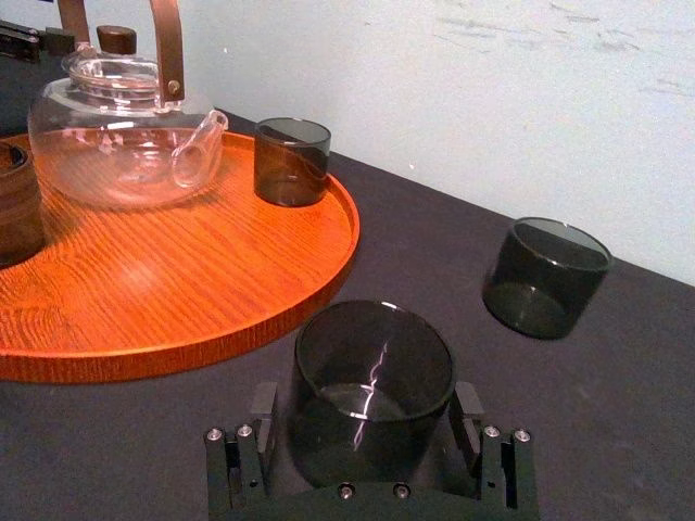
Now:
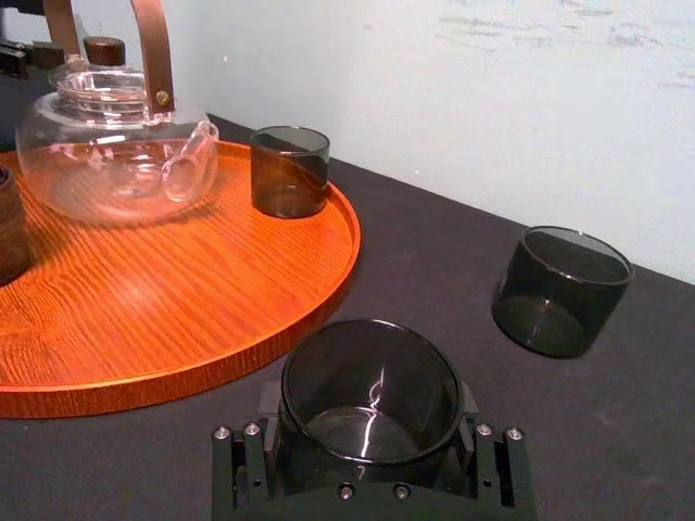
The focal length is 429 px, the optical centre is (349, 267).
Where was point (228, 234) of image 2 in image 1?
[232, 220]
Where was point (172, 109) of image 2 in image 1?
[181, 98]
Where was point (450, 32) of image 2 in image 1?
[446, 32]
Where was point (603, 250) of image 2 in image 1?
[585, 240]
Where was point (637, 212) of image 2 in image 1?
[618, 208]
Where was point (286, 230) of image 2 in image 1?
[287, 218]
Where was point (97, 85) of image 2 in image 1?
[107, 72]
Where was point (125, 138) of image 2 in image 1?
[134, 125]
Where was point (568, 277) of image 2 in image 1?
[554, 263]
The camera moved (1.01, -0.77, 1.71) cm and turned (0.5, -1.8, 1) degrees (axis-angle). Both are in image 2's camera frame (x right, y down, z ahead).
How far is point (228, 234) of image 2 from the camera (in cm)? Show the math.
Same point in image 1: (232, 220)
Lens distortion: small
Corrected for the turn = (232, 220) rotated by (-0.5, 1.8, -1) degrees = (246, 226)
Disparity in x = 246 − 228 = 18 px
Pixels from centre = 246 − 349 = -103 px
Depth = (focal length × move right − pixels from centre × move ahead) ÷ disparity = (429 × 1.01 − (-103) × 1.71) ÷ 18 = (433.29 − (-176.13)) ÷ 18 = 609.42 ÷ 18 = 33.9 cm
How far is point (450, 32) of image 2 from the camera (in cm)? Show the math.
Same point in image 1: (446, 32)
Lens distortion: small
Corrected for the turn = (446, 32) rotated by (-0.5, 1.8, -1) degrees = (456, 33)
Disparity in x = 456 − 450 = 6 px, too small to triangulate
Depth by eye ≈ 39.9 cm
